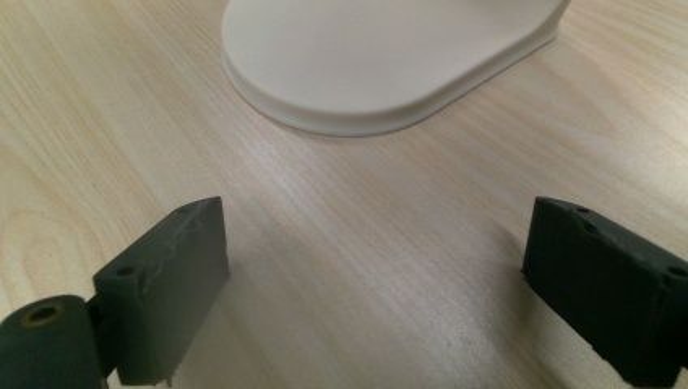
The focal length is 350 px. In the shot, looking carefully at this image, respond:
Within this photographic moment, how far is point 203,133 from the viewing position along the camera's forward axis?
0.125 metres

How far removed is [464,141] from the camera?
0.123 m

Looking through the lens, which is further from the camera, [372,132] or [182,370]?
[372,132]

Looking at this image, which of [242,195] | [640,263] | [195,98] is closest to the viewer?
[640,263]

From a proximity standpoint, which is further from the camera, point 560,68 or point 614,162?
point 560,68

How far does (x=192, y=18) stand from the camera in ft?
0.514

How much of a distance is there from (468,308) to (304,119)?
0.259 ft

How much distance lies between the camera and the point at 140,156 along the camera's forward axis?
12.1 centimetres

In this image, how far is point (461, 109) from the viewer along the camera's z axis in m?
0.130

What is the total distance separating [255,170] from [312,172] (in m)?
0.019

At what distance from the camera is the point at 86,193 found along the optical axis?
0.373ft

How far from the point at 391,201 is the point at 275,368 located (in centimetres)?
5.8

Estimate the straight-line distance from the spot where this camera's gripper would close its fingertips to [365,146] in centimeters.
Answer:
2.5

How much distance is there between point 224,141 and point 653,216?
141 millimetres

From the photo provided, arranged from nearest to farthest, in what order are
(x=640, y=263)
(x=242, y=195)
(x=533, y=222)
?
(x=640, y=263), (x=533, y=222), (x=242, y=195)

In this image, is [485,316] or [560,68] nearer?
[485,316]

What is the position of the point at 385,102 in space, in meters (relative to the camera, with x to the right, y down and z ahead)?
(0.014, -0.031, 0.119)

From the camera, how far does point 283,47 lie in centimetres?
13.1

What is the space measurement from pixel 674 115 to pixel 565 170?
0.052m

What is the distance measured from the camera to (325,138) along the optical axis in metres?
0.123

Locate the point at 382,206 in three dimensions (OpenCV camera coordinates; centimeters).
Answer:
(1.2, 0.4, 11.1)

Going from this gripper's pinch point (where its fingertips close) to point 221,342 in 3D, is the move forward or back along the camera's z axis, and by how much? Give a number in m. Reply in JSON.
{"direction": "back", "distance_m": 0.020}

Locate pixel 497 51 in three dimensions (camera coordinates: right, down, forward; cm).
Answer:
(5.7, -5.3, 13.1)

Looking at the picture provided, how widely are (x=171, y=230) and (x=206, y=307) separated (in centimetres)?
2.1

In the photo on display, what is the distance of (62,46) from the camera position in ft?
0.486

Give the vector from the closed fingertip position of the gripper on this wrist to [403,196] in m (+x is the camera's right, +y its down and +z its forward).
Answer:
(0.010, -0.006, 0.000)

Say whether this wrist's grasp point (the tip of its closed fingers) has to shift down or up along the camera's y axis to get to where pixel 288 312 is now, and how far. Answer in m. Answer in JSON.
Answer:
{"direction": "down", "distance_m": 0.026}
